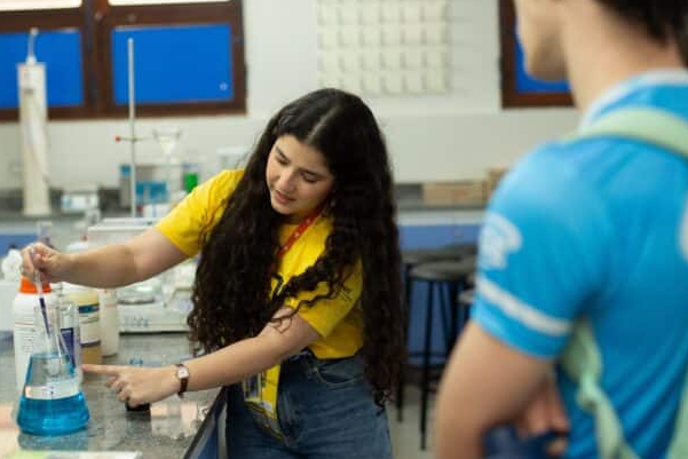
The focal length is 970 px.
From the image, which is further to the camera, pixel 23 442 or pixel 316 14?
pixel 316 14

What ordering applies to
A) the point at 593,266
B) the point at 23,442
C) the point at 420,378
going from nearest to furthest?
the point at 593,266
the point at 23,442
the point at 420,378

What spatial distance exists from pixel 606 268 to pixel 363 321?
42.4 inches

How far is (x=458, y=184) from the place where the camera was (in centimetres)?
501

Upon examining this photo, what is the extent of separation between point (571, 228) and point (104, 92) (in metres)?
4.72

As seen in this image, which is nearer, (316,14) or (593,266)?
(593,266)

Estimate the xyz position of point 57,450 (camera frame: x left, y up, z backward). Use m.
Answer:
(0.47, -0.36, -1.58)

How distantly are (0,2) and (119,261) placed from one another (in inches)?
150

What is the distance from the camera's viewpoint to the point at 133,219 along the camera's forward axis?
272cm

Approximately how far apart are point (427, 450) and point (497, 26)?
2.30 m

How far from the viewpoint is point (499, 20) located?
513 centimetres

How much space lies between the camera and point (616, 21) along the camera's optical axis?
940mm

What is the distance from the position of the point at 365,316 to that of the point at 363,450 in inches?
10.9

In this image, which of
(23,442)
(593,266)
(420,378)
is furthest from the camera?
(420,378)

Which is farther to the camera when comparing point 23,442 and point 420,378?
point 420,378

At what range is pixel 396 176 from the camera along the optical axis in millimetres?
5171

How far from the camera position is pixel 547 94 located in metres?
5.19

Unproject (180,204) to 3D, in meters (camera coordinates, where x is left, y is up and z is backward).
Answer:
(0.36, 0.05, -2.11)

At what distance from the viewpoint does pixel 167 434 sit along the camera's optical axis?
1.68m

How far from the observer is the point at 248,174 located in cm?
202

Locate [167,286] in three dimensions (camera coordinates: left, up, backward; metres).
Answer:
(0.49, -0.16, -2.72)

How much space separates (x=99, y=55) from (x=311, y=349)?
375 cm

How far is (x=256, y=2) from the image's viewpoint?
203 inches
